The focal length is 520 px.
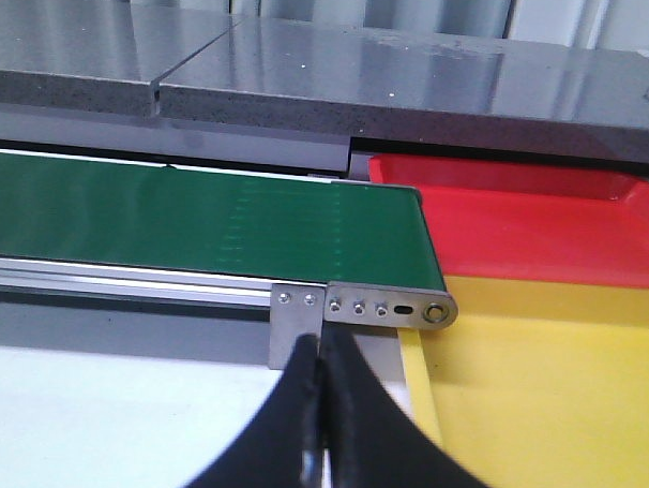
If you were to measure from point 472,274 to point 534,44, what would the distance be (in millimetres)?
818

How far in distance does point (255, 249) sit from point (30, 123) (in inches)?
17.75

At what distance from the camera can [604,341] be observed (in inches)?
15.66

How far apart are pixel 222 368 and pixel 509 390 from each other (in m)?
0.190

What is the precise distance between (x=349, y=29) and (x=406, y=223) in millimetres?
754

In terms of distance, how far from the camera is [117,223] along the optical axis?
0.366 m

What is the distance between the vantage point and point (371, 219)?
1.307ft

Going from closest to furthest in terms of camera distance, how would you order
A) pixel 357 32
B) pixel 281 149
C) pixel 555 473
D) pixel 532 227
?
pixel 555 473, pixel 532 227, pixel 281 149, pixel 357 32

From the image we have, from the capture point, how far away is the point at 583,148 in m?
0.578

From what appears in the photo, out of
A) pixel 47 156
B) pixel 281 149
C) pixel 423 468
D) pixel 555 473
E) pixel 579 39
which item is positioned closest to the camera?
pixel 423 468

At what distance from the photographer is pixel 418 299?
32.1 cm

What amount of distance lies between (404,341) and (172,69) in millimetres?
471

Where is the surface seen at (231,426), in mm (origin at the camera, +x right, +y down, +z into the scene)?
(-55, 108, 315)

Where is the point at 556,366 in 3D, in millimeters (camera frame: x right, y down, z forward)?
(162, 85, 370)

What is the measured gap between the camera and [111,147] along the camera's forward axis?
0.646m

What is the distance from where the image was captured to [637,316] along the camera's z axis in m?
0.410

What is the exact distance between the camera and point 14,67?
587mm

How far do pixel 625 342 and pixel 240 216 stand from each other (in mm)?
304

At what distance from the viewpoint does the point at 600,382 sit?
360 millimetres

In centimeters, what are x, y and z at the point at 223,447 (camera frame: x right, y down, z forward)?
(-5.7, 11.5, 30.2)

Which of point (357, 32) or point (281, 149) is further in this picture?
point (357, 32)

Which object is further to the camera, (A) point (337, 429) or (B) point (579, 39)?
(B) point (579, 39)

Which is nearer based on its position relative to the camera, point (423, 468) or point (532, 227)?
point (423, 468)
